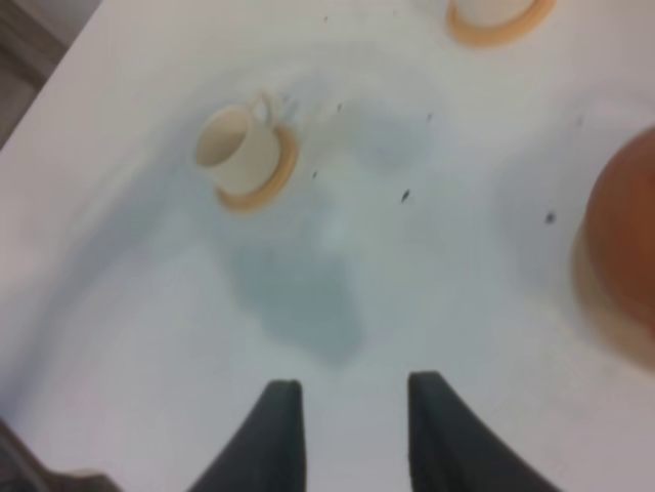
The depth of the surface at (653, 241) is 10 inches.
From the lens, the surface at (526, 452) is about 11 inches away.
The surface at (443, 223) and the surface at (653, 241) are 5 inches apart.
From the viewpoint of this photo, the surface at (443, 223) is 14 inches away.
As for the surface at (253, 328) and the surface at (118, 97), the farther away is the surface at (118, 97).
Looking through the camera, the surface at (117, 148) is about 23 inches away.
